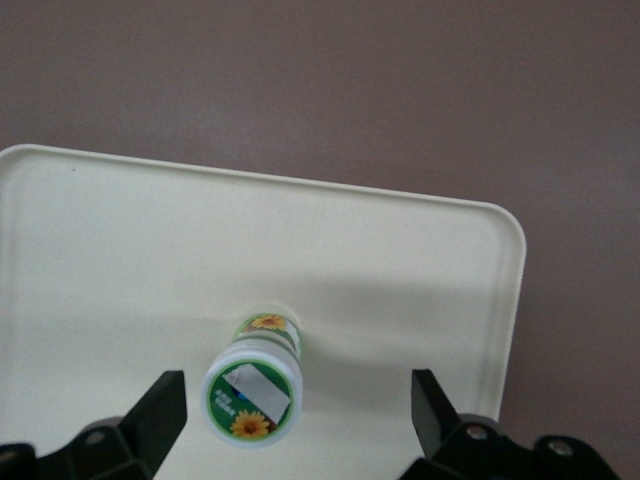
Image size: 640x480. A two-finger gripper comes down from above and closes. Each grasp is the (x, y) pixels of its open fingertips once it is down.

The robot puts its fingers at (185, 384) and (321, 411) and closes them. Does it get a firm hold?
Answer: Yes

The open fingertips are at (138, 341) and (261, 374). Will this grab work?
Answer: No

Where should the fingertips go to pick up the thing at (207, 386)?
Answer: [[197, 359], [318, 396]]

